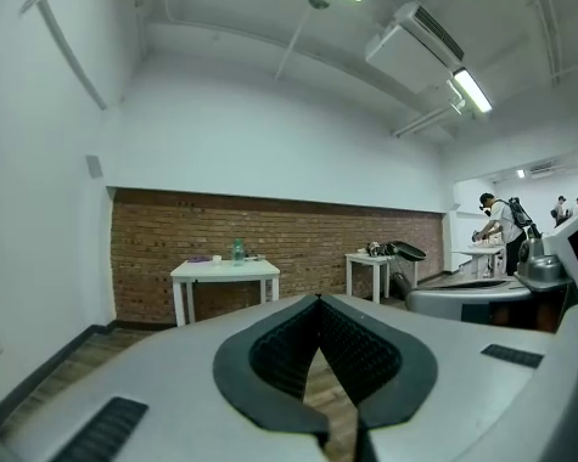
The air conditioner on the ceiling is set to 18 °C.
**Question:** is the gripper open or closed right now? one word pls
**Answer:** Open

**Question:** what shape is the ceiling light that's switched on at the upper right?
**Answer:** It's a long, narrow rectangle.

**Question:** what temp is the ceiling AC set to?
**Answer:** The ceiling AC is set to 18 °C.

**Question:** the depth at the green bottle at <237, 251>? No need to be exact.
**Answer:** 1.7 metres.

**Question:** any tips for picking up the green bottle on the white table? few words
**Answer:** Grip the sides gently, keep upright

